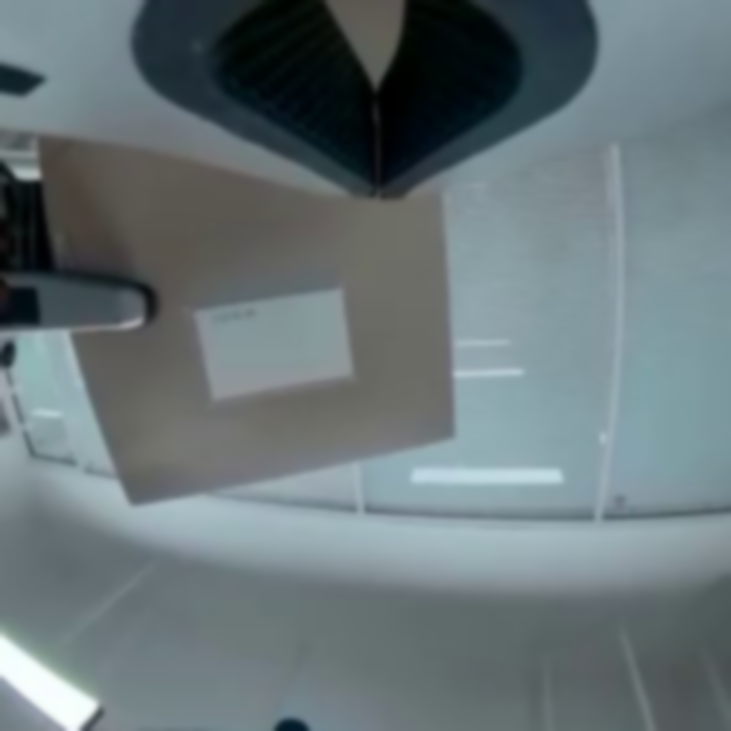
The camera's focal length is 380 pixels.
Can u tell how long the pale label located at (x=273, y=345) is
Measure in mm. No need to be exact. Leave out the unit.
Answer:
88
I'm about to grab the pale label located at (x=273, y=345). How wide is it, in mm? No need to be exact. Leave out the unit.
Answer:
54
